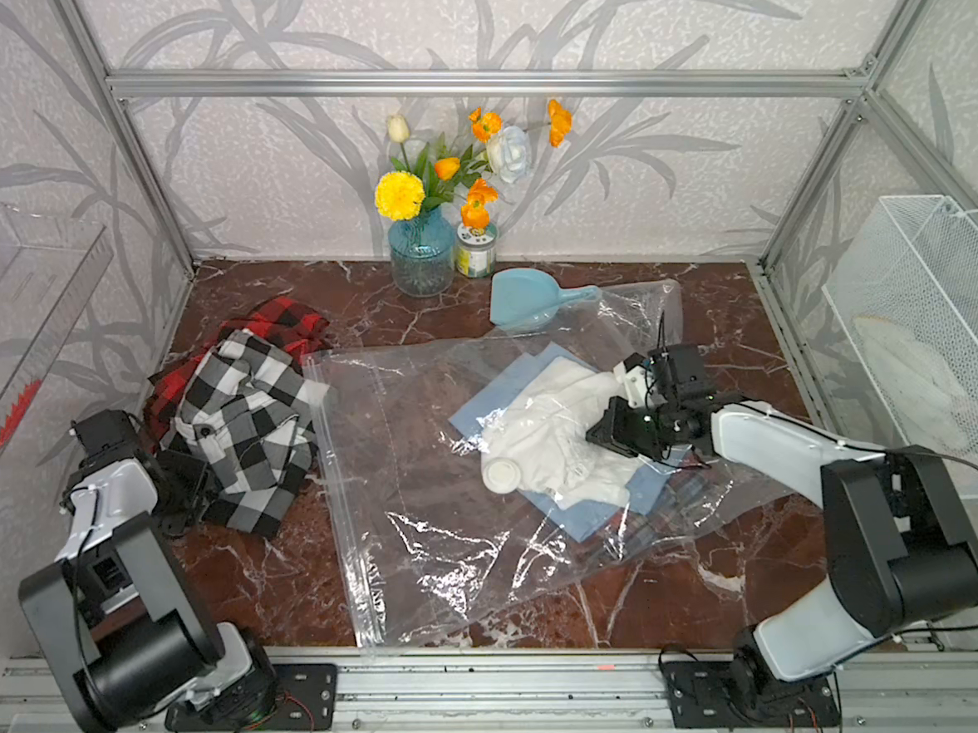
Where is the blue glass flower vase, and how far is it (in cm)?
(421, 268), 110.9 cm
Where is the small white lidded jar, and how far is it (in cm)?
(475, 258), 117.5 cm
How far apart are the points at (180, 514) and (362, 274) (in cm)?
58.3
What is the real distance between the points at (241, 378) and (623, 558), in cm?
60.0
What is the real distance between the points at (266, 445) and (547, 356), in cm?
47.8
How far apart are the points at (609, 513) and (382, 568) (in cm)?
33.2
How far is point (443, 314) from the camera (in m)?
1.161
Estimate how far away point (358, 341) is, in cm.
111.3
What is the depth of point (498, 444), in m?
0.927
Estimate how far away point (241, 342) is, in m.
0.941
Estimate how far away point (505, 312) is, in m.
1.147
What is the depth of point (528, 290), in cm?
118.5
